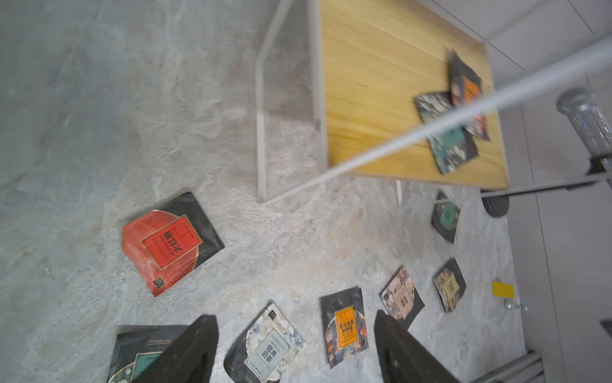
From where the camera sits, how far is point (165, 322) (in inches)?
9.18

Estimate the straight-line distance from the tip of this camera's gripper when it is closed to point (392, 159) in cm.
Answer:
15.1

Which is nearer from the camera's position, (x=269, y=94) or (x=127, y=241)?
(x=127, y=241)

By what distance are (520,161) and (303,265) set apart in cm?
75.1

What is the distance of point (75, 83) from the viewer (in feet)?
0.745

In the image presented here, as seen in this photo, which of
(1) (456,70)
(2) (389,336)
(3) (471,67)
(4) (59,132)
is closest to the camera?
(2) (389,336)

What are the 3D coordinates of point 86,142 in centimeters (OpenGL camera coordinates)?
(-22.1, 5.8, -22.4)

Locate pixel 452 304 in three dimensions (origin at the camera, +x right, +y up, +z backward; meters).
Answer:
(0.322, -0.201, -0.441)

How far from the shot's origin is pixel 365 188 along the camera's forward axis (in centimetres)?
38.7

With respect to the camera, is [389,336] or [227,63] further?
[227,63]

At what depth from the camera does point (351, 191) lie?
372 millimetres

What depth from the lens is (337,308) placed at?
32.4 cm

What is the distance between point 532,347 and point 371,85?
843 mm

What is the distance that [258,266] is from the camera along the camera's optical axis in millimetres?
285

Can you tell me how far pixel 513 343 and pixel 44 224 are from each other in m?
0.908

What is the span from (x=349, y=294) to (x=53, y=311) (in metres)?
0.342

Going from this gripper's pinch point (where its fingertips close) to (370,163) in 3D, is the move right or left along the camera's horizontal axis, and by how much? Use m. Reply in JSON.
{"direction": "right", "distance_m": 0.060}

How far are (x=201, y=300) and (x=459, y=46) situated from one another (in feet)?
1.406

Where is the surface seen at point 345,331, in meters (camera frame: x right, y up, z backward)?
(0.072, -0.184, -0.323)

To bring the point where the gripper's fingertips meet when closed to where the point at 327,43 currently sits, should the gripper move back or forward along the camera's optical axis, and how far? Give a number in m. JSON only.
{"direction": "forward", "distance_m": 0.077}

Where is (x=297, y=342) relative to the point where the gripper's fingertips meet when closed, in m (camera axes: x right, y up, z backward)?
(0.000, -0.130, -0.197)

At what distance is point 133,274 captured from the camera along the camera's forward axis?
227mm

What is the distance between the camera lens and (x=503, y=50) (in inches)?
21.60

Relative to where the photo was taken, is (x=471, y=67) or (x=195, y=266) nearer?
(x=195, y=266)

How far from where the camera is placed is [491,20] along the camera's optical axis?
1.579ft

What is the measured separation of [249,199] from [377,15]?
9.22 inches

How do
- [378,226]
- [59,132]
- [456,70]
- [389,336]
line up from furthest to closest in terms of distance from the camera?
[378,226] > [456,70] > [59,132] > [389,336]
